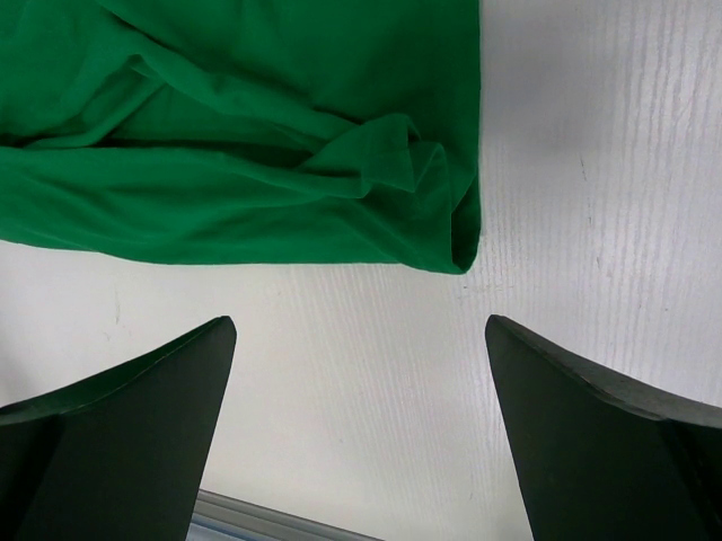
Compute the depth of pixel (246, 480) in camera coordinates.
Depth: 0.438 m.

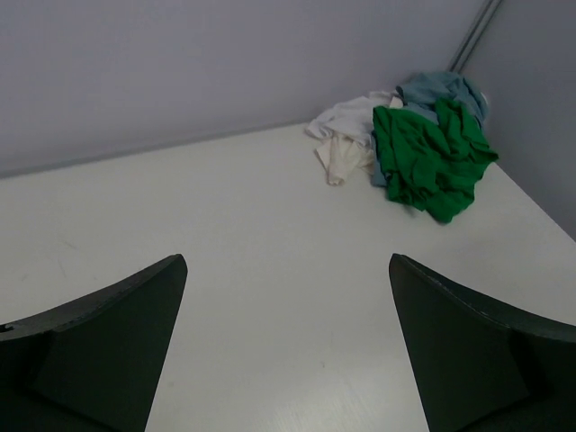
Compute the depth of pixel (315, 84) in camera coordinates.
Depth: 0.787 m.

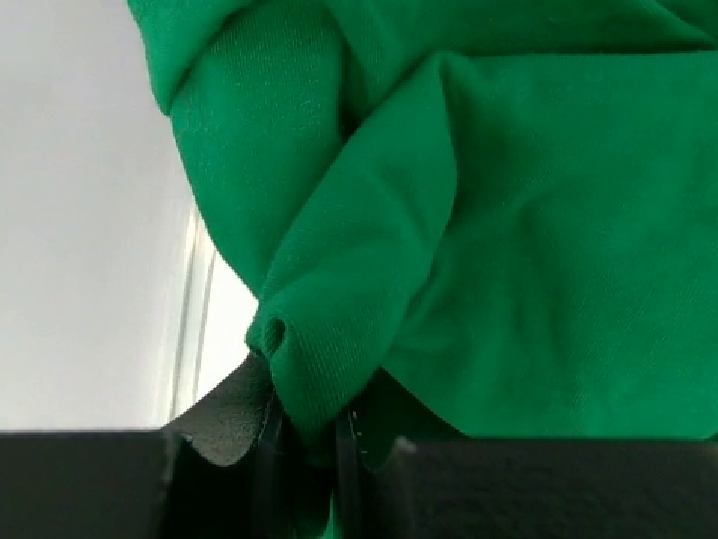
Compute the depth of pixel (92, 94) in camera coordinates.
Depth: 0.263 m.

